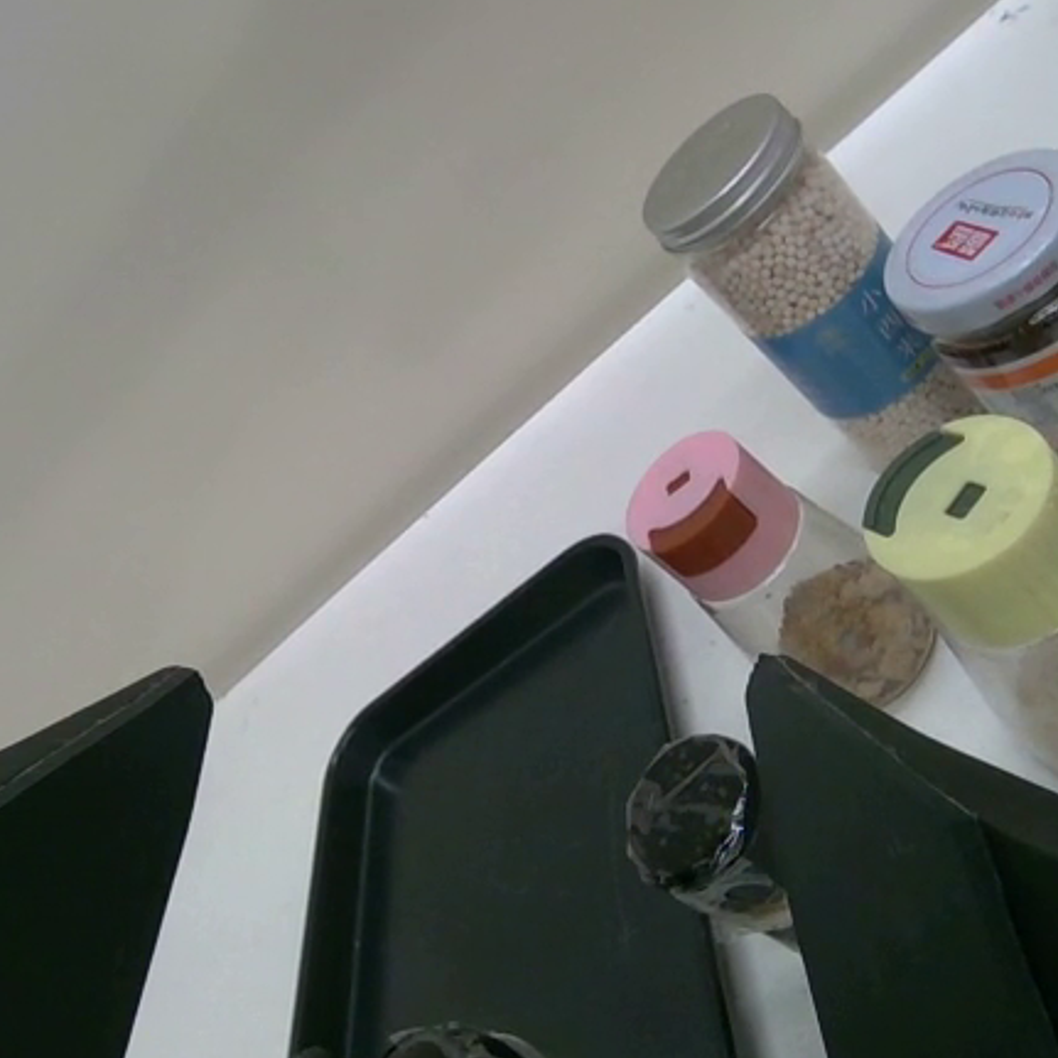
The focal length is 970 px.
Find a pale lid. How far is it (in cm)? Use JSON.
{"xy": [980, 519], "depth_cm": 21.6}
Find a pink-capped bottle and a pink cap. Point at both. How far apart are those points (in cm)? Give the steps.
Pink-capped bottle: at (789, 580), depth ≈ 30.5 cm
Pink cap: at (713, 514), depth ≈ 29.2 cm
Gap across the image ≈ 3.4 cm
Depth gap = 30.5 - 29.2 = 1.3 cm
Straight-line distance = √(gap across the image² + depth gap²) = √(3.4² + 1.3²) = 3.6 cm
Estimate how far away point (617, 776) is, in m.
0.419
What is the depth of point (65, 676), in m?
0.864
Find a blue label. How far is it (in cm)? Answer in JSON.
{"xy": [855, 359], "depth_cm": 34.4}
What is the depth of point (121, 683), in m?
0.874
